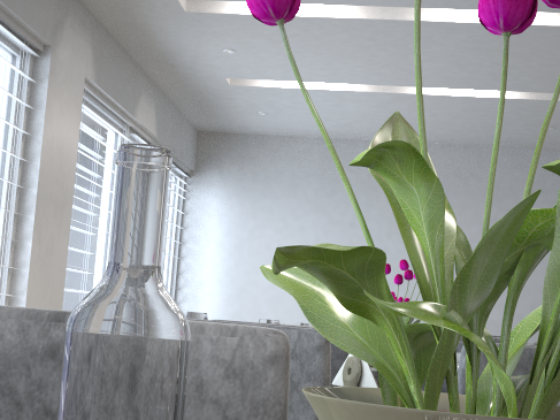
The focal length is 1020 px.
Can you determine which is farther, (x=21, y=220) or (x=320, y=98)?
(x=320, y=98)

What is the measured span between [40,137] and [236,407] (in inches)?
182

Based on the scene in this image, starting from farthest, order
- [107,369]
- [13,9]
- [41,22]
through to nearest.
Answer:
[41,22], [13,9], [107,369]

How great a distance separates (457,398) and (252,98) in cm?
779

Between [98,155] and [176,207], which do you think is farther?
[176,207]

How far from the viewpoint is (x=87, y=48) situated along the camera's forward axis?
597 cm

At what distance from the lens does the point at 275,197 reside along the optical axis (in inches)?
373

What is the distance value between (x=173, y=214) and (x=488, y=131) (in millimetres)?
2966

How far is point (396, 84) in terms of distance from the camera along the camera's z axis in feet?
23.7

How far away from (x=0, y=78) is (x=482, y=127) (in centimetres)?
458

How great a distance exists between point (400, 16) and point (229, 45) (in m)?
1.26

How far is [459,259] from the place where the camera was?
0.31 metres

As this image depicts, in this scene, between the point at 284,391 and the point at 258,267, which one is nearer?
the point at 284,391

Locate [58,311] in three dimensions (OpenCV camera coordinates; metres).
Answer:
(-0.20, 0.09, 0.90)

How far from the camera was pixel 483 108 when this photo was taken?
25.6 feet

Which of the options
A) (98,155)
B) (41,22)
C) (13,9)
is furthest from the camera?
(98,155)

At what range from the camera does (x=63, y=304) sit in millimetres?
6363

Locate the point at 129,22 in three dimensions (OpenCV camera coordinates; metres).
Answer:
(-0.92, -1.14, 6.15)

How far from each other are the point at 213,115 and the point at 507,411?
8.58 m

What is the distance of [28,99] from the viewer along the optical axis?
5.29 m

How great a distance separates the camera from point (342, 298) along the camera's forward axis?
294 mm

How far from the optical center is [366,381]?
2.01 metres

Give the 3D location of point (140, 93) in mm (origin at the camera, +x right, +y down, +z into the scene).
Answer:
(-1006, -839, 7306)
